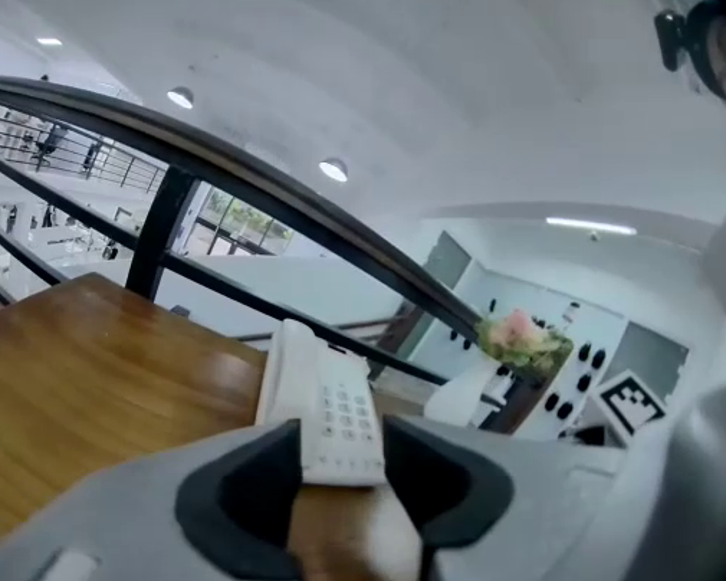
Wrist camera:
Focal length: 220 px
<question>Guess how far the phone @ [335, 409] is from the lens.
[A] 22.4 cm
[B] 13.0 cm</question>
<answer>[A] 22.4 cm</answer>
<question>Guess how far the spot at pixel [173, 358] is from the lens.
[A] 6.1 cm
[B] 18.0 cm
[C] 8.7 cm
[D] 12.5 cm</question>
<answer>[B] 18.0 cm</answer>
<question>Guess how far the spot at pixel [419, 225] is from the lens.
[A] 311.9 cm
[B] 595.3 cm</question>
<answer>[A] 311.9 cm</answer>
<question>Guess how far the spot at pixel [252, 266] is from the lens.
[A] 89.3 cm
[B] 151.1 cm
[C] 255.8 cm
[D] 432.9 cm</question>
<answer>[B] 151.1 cm</answer>
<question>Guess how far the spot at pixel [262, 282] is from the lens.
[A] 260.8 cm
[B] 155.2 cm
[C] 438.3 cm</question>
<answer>[B] 155.2 cm</answer>
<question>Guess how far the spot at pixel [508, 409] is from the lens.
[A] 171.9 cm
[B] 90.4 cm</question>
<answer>[B] 90.4 cm</answer>
